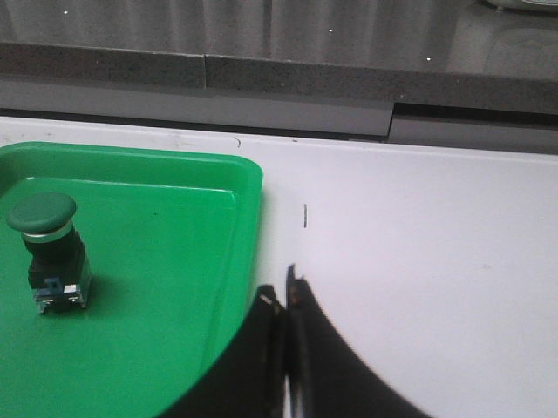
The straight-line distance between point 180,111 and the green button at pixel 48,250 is 0.31 meters.
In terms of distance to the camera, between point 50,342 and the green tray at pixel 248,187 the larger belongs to the green tray at pixel 248,187.
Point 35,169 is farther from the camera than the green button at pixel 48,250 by 0.16 meters.
